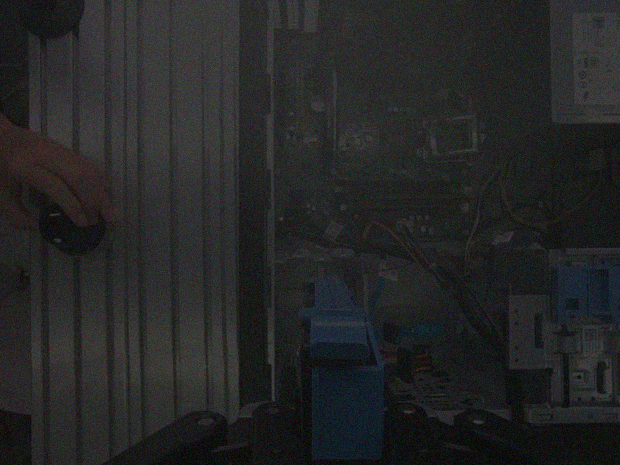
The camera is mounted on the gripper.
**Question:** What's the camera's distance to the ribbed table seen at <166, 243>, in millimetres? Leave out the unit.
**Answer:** 470

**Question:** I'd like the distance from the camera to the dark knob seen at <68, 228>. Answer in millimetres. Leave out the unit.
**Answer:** 422

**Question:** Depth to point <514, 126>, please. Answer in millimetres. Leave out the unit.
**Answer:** 375

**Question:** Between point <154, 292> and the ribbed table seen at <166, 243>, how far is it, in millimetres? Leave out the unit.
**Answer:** 61

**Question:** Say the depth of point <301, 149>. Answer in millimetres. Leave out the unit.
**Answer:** 456

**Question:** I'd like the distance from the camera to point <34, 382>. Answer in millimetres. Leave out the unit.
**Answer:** 460

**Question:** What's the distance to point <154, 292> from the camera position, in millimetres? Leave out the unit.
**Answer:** 469

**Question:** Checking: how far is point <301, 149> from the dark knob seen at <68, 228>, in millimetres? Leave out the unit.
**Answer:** 276

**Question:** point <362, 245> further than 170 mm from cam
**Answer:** Yes

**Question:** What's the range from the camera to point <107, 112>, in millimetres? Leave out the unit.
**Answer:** 470

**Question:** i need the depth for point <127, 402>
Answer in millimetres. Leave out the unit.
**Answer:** 466

